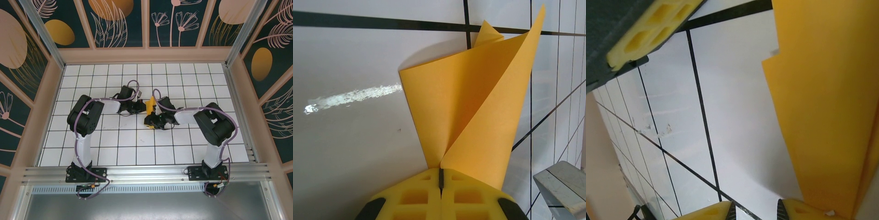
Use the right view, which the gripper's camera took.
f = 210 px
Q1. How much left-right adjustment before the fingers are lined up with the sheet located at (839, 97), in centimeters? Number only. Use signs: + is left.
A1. -2.2

